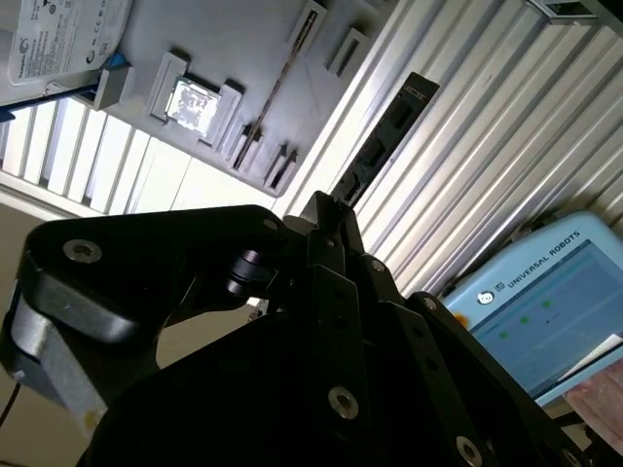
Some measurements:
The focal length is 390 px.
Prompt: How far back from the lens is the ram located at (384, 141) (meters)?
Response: 0.138

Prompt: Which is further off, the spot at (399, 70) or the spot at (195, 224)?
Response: spot at (399, 70)

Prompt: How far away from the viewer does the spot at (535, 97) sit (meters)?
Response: 0.327

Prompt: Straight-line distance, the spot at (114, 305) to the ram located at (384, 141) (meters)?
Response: 0.104

